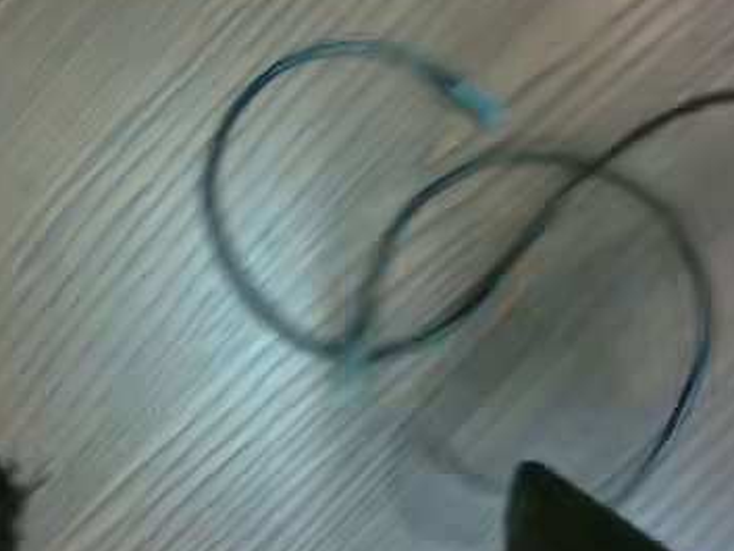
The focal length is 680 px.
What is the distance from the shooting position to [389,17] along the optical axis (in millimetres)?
326

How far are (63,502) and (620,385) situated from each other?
0.275 metres

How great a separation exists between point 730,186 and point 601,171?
58 mm

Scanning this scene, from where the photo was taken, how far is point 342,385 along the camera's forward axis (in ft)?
1.076

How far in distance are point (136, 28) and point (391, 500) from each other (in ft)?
0.864

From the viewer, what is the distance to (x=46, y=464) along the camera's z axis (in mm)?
323

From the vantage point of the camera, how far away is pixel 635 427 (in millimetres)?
334

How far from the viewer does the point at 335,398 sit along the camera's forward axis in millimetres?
328

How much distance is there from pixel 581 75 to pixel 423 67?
0.073 metres

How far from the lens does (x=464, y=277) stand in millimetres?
329

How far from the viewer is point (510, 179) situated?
0.329m

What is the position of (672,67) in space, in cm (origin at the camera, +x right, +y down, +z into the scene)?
(14.0, -9.7, 33.1)

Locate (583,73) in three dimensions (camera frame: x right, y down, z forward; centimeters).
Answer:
(10.0, -9.5, 32.9)

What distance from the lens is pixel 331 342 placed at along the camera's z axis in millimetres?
327

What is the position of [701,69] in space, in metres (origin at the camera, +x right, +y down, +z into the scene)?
(0.153, -0.096, 0.331)

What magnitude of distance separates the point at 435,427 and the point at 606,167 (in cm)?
14.6

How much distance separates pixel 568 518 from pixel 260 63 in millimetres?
281

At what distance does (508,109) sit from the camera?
0.328 metres
